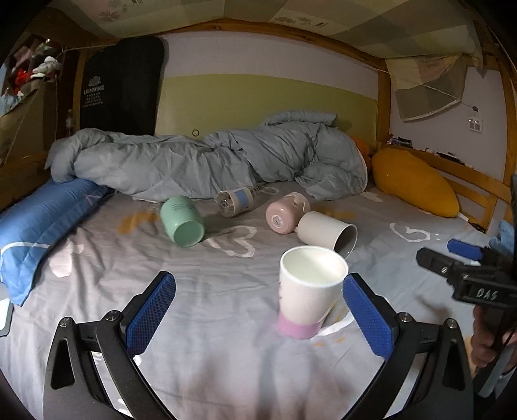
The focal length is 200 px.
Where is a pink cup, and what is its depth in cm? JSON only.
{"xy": [284, 211], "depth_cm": 45.2}
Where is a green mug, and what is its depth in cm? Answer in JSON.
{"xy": [182, 221], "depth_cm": 38.0}
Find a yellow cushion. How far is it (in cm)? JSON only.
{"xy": [417, 186], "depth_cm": 65.1}
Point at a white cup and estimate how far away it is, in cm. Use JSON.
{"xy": [325, 230], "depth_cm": 36.8}
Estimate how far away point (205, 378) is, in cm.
15.7
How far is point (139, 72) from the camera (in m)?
0.69
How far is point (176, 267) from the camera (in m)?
0.33
